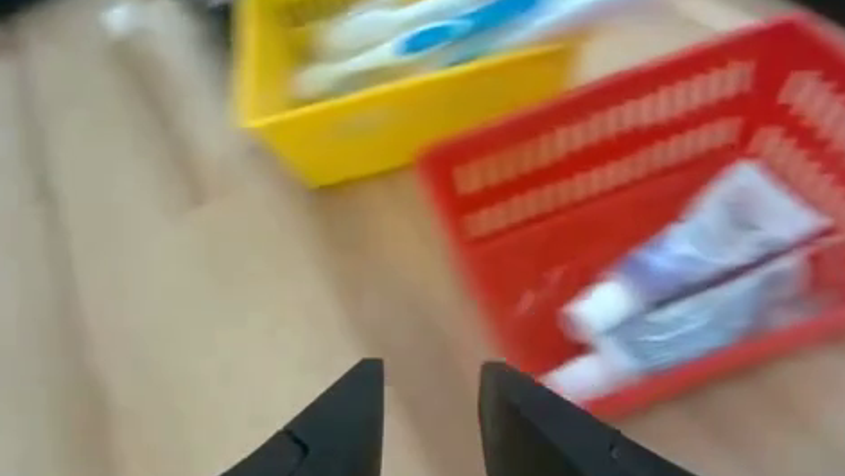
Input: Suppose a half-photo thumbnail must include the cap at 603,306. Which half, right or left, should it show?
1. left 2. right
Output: 2
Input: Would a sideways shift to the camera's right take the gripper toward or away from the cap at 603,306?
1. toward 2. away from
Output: 1
